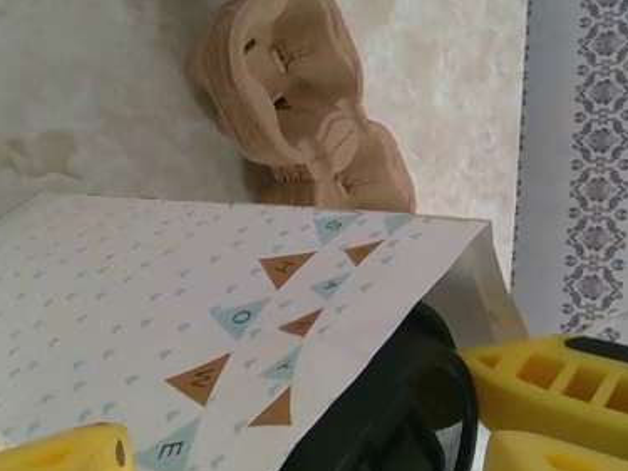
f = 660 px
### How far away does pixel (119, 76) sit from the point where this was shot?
390 mm or so.

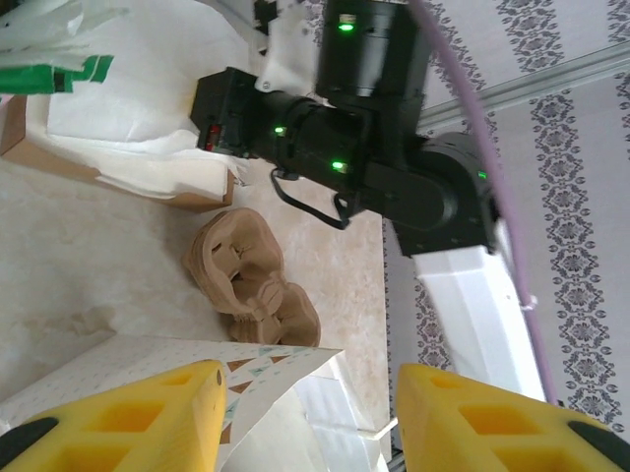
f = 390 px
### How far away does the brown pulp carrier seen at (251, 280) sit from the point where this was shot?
456 mm or so.

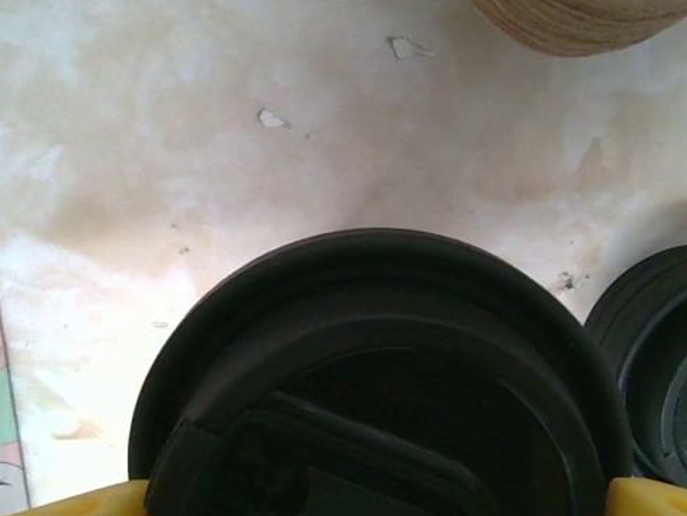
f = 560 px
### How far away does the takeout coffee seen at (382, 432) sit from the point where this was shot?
82 mm or so.

